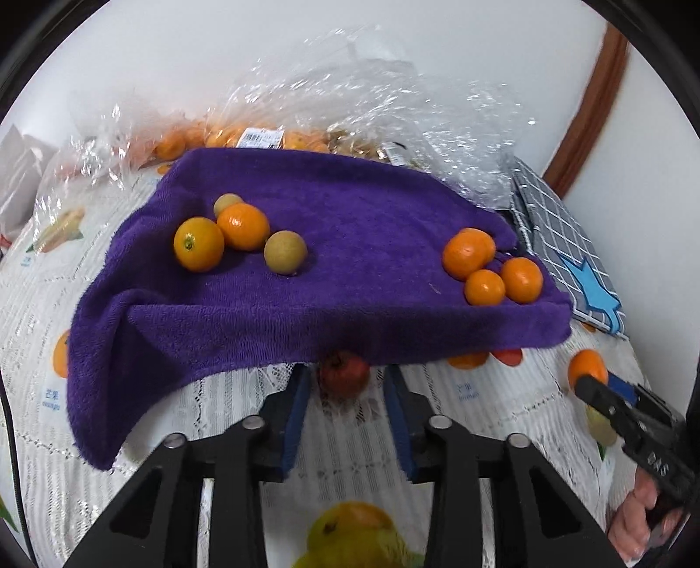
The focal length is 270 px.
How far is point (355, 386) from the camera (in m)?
0.119
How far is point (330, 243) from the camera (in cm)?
19.7
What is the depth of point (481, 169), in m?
0.290
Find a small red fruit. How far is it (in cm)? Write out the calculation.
Location: (344, 375)
Edges: (319, 384), (370, 367)
Apparent size = sqrt((370 - 319)^2 + (384 - 367)^2) = 54 px
True size: about 2.5 cm
Depth = focal length * true size / apparent size = 270 * 2.5 / 54 = 12.5 cm
